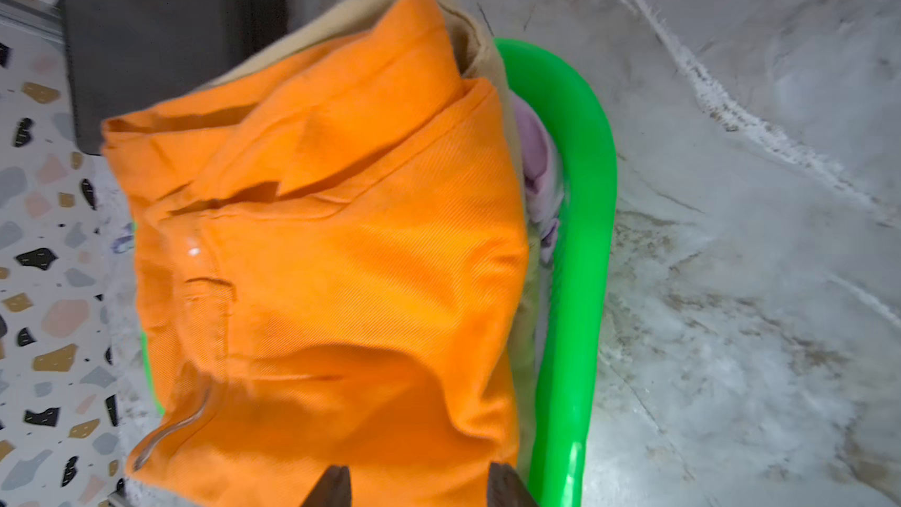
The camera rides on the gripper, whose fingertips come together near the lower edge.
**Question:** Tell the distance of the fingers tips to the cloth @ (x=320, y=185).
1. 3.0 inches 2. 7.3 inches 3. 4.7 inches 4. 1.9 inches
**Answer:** 3

